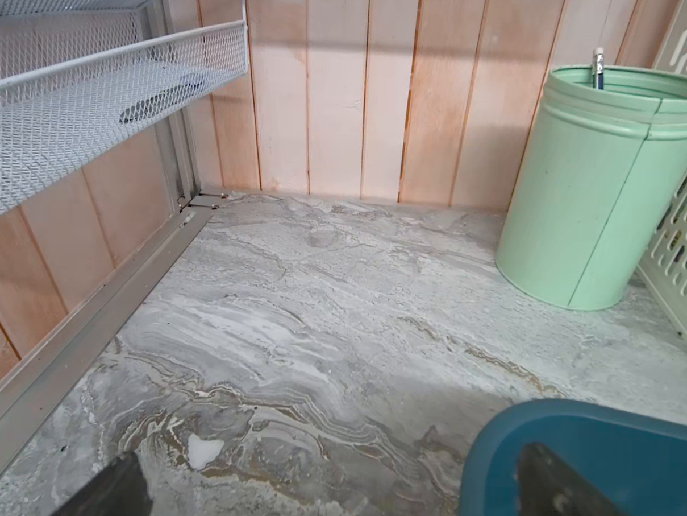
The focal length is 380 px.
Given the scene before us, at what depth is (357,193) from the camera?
493 mm

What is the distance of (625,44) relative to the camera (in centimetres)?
38.0

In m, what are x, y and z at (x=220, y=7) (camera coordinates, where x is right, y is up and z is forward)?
(-0.134, 0.255, 0.402)

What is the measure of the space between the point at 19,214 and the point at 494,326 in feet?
1.272

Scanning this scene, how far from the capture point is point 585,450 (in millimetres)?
164

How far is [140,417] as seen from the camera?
0.760ft

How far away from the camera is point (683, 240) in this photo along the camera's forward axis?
30.3 centimetres

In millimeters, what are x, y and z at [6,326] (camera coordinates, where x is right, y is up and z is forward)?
(-274, -51, 303)

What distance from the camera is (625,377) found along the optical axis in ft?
0.872

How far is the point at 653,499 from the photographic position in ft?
0.539

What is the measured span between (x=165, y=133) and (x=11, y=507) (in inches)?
14.36

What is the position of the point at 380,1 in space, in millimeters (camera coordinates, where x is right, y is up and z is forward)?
(37, 246, 385)

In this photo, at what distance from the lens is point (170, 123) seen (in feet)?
1.463

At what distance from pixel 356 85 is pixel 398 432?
1.124ft

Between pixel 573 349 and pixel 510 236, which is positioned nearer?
pixel 573 349

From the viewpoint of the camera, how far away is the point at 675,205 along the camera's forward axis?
0.318m

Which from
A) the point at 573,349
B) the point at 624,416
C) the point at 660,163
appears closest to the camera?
the point at 624,416

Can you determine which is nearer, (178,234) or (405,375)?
(405,375)

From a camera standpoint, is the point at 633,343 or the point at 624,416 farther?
the point at 633,343

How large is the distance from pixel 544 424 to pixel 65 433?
0.837 feet

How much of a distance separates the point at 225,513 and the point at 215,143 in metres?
0.402

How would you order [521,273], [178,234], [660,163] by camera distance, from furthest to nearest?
[178,234] → [521,273] → [660,163]

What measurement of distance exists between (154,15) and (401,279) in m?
0.360
